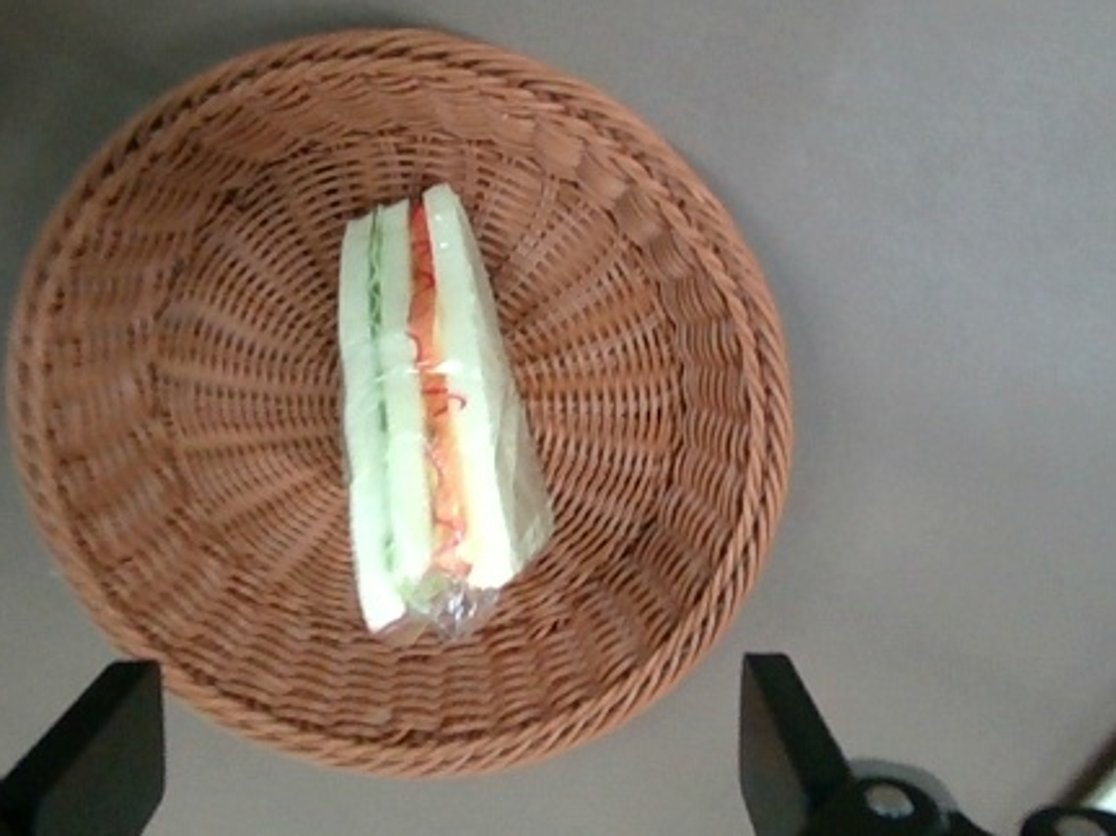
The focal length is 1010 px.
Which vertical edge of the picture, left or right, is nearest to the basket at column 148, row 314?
left

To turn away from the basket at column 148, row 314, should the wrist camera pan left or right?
right

